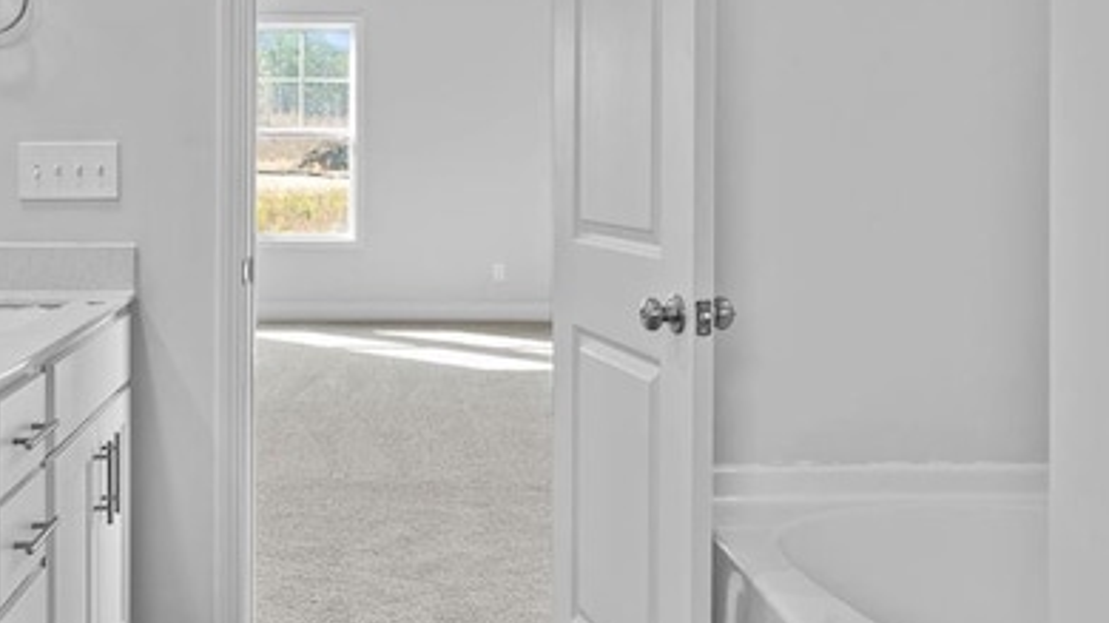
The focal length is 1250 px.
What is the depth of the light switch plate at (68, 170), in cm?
273.4
